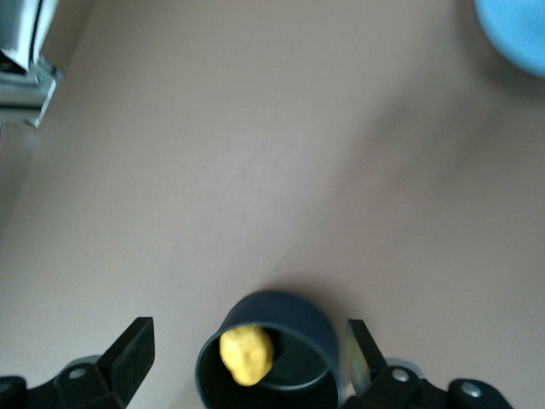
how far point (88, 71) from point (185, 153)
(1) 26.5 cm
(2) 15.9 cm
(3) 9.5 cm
2
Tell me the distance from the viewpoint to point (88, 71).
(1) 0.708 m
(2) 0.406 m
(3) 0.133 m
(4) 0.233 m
2
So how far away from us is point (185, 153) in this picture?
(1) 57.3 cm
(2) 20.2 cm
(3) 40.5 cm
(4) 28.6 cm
3
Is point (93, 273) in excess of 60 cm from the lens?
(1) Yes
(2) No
2
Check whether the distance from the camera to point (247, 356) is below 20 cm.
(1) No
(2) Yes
1
